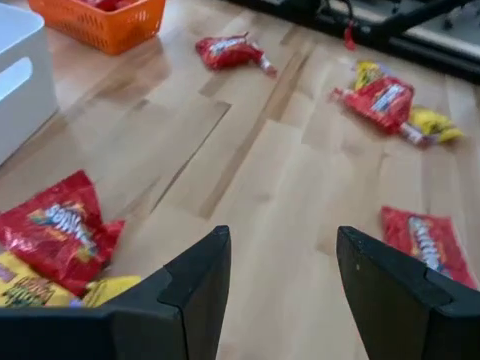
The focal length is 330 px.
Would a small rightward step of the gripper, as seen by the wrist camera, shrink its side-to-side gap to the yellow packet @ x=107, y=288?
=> No
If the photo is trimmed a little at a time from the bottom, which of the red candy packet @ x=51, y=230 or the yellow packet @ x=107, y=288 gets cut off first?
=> The yellow packet
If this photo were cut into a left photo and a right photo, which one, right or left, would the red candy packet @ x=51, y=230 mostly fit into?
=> Left
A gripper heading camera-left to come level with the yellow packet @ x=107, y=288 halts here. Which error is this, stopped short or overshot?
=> Stopped short
